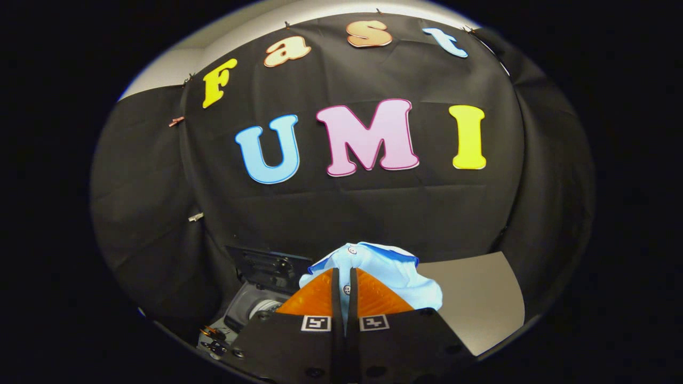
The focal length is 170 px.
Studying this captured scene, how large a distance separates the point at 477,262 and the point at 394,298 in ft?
1.92

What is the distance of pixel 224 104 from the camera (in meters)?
0.58

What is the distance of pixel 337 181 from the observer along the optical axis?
67.5cm

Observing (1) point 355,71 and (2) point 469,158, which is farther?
(2) point 469,158

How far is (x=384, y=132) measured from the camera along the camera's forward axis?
21.95 inches

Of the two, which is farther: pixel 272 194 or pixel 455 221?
pixel 272 194

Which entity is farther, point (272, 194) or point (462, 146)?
point (272, 194)

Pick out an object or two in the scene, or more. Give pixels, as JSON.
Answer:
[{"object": "worktop", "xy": [480, 298]}, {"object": "light blue shirt", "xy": [384, 269]}]

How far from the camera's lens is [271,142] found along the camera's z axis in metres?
0.64

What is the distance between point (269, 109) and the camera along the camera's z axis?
0.58m

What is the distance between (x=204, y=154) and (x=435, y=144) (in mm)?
1118

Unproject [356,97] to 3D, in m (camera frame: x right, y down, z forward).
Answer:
(0.035, -0.410, 0.517)

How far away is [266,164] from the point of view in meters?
0.69

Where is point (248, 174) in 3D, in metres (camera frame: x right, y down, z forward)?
(-0.453, -0.133, 0.714)

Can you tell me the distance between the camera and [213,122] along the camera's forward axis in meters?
0.63

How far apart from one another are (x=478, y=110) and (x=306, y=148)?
690mm

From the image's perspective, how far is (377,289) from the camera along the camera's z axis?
0.10 metres

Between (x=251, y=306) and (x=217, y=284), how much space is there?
2.399ft
